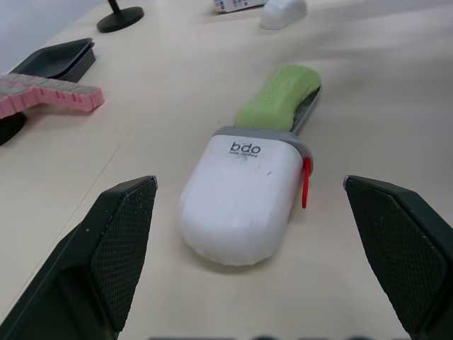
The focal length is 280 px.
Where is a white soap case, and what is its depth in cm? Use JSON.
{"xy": [236, 201], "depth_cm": 15.4}
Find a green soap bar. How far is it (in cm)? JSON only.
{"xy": [271, 110], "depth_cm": 21.1}
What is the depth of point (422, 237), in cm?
6.3
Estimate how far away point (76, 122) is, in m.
0.338
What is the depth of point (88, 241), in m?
0.061
